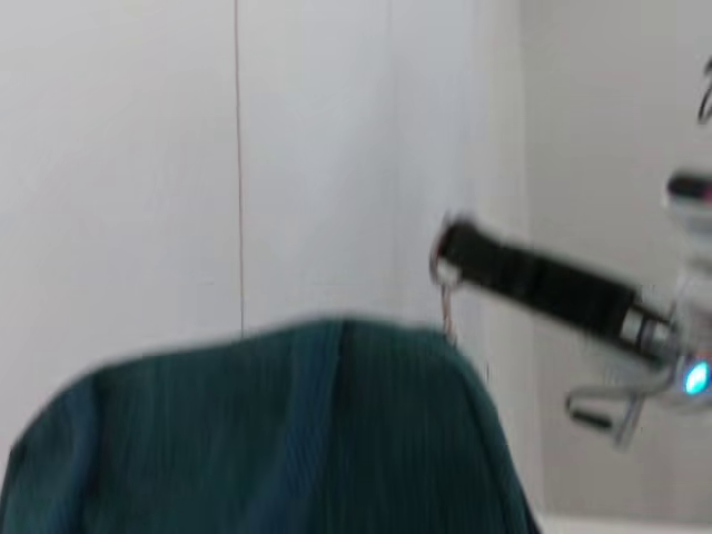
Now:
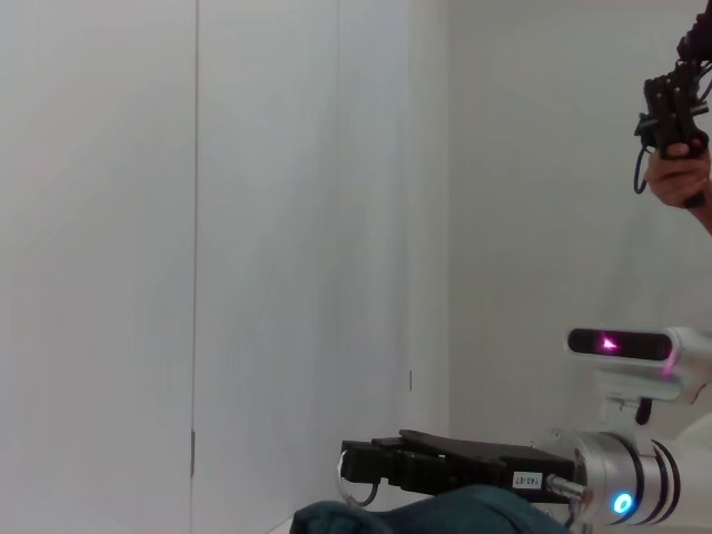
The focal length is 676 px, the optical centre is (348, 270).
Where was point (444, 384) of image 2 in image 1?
[528, 361]
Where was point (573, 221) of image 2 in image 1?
[660, 185]
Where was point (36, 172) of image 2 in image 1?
[72, 115]
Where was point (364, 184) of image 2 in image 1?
[424, 149]
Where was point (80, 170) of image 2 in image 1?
[116, 116]
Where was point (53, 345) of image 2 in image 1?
[95, 274]
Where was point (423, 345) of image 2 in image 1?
[501, 318]
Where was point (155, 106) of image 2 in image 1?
[190, 61]
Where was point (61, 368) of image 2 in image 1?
[103, 296]
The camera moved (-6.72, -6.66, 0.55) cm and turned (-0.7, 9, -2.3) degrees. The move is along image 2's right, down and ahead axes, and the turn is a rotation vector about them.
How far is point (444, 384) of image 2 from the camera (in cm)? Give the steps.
Match in image 1: (528, 361)
Lens distortion: small
With the camera's turn undone = (528, 361) rotated by (0.7, -9, 2.3) degrees = (414, 355)
Disparity in x = 414 - 444 = -30 px
Pixels from centre = 414 - 348 = 66 px
Depth = (focal length * move right - pixels from centre * move ahead) / disparity = (676 * (-6.72) - 66 * 0.55) / (-30) = (-4542.72 - 36.3) / (-30) = -4579.02 / (-30) = 152.6 cm
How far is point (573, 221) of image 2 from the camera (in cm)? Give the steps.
Match in image 1: (660, 185)
Lens distortion: small
With the camera's turn undone = (660, 185) rotated by (0.7, -9, 2.3) degrees = (542, 192)
Disparity in x = 542 - 573 = -31 px
Pixels from centre = 542 - 348 = 194 px
Depth = (focal length * move right - pixels from centre * move ahead) / disparity = (676 * (-6.72) - 194 * 0.55) / (-31) = (-4542.72 - 106.7) / (-31) = -4649.42 / (-31) = 150.0 cm
